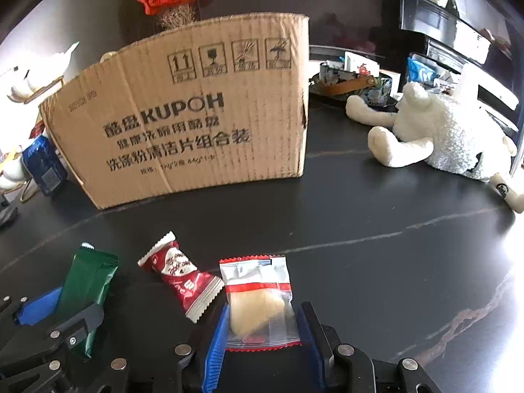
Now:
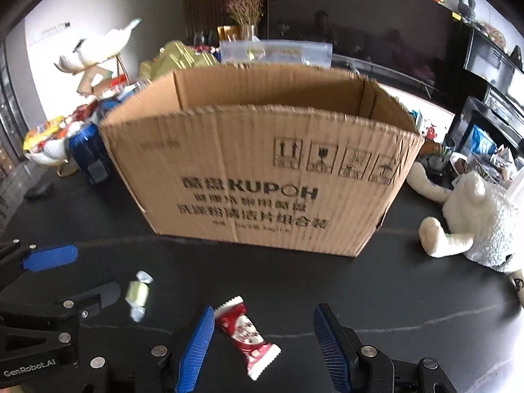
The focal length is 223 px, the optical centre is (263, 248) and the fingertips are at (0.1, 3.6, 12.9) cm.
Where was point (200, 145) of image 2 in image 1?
[112, 86]
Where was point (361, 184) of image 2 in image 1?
[262, 74]
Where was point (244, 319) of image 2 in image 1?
[174, 251]
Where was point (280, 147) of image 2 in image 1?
[174, 62]
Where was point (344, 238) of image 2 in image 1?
[275, 151]
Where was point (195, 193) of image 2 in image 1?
[117, 140]
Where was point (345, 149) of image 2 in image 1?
[231, 44]
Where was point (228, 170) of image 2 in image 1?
[137, 103]
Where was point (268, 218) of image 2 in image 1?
[188, 145]
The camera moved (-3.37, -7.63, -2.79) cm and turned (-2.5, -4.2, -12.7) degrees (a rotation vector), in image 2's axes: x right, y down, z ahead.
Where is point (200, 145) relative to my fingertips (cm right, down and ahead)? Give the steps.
Same point in image 1: (112, 86)
Lens distortion: too large to triangulate
Depth ≈ 13.3 cm
Right of the camera ≈ -4.2 cm
Down from the camera ≈ -6.8 cm
Offset = (right, down, depth) - fingertips = (-4.2, -6.8, 13.3) - (0.1, 3.6, 12.9) = (-4.3, -10.4, 0.4) cm
Between the fingers? no
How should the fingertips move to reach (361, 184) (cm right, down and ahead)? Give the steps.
Same point in image 1: (262, 74)
Lens distortion: too large to triangulate
Depth ≈ 14.1 cm
Right of the camera ≈ 6.9 cm
Down from the camera ≈ -4.4 cm
Offset = (right, down, depth) - fingertips = (6.9, -4.4, 14.1) - (0.1, 3.6, 12.9) = (6.8, -8.0, 1.2) cm
Between the fingers? no
